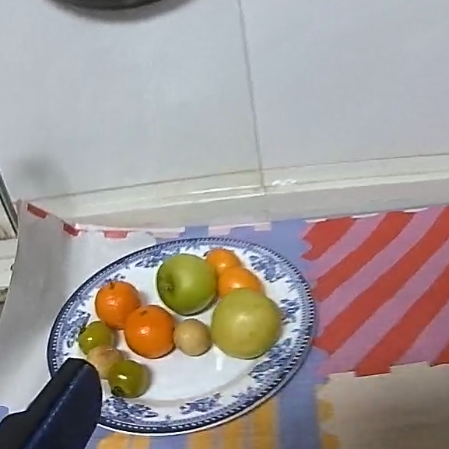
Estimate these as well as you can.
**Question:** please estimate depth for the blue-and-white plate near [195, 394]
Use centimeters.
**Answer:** About 30.6 cm

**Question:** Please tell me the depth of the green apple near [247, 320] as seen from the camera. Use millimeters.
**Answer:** About 312 mm

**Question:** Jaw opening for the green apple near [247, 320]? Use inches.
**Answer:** About 1.8 in

